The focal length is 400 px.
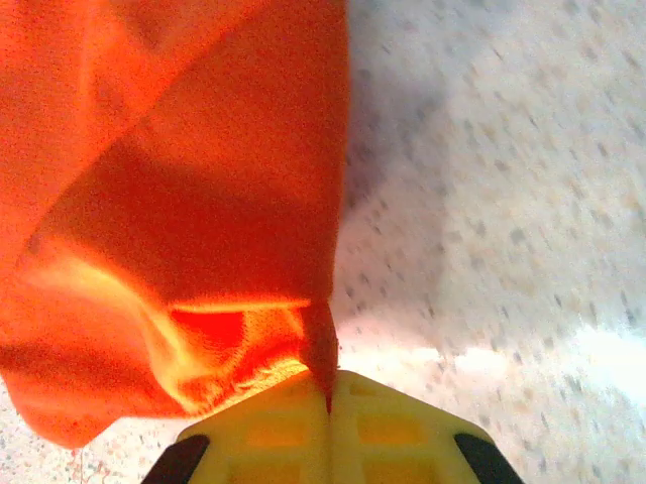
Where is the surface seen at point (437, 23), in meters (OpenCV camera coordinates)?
(0.028, -0.055, 0.097)

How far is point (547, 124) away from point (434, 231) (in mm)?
37

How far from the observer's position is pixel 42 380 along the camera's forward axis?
13.8 cm

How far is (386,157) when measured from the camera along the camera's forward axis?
0.352 feet

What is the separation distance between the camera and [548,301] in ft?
0.340

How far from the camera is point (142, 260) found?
109 millimetres

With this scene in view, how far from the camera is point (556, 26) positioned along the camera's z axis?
0.295 feet

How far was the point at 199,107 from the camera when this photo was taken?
0.348 feet

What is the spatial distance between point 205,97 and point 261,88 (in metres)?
0.016

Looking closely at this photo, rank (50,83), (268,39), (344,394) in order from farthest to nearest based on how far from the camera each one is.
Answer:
(50,83) → (268,39) → (344,394)

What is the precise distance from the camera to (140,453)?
6.27 inches

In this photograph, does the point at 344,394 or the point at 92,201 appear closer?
the point at 344,394

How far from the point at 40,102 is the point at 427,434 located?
14.2cm

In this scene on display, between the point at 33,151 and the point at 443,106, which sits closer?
the point at 443,106

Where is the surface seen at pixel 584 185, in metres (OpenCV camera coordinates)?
(0.063, -0.015, 0.095)

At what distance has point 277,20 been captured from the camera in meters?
0.099

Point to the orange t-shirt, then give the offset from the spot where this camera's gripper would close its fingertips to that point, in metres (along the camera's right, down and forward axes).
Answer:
(202, 202), offset (-0.035, -0.047, 0.015)

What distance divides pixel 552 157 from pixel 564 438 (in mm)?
78
